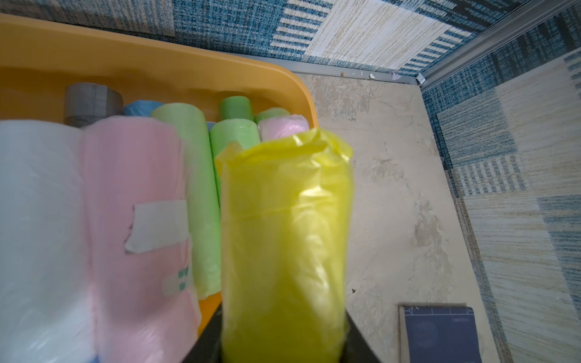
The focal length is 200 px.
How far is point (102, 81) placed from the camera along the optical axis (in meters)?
0.20

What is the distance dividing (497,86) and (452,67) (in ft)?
0.29

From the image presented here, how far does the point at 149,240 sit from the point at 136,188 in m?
0.03

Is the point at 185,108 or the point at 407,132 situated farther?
the point at 407,132

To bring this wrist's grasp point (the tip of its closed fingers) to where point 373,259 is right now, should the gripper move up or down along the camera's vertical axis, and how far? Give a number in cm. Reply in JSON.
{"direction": "down", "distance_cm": 7.5}

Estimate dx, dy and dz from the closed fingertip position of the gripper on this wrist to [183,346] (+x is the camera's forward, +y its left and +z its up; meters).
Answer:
(0.025, 0.057, -0.044)

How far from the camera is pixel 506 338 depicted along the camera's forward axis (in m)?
0.42

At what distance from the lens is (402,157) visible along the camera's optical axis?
1.319 ft

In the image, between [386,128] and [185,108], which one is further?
[386,128]

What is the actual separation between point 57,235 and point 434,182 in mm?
544

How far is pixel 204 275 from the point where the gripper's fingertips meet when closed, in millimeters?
68

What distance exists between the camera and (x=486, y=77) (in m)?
0.41

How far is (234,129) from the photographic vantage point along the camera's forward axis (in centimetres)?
18.4

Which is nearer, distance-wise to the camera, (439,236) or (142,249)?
(142,249)

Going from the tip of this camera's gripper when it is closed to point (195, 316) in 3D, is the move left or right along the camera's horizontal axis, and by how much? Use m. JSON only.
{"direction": "left", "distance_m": 0.055}

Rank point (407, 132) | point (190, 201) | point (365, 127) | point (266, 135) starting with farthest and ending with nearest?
point (407, 132)
point (365, 127)
point (266, 135)
point (190, 201)

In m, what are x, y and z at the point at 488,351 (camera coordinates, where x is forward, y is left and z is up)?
(0.385, -0.395, -0.311)

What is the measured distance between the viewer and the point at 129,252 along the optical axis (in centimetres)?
11.1

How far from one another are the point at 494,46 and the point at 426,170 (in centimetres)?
25.2

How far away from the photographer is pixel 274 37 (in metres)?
0.32

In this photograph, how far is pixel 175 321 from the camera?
0.390 feet

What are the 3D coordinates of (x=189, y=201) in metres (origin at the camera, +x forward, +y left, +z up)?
(0.145, 0.065, -0.017)

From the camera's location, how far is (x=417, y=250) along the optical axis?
0.37 m

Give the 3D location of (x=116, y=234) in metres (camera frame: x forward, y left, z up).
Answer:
(0.112, 0.090, -0.030)

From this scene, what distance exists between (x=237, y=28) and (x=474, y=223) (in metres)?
0.60

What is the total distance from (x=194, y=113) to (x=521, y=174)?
57.0 centimetres

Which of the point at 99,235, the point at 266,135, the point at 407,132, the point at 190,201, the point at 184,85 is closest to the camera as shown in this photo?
the point at 99,235
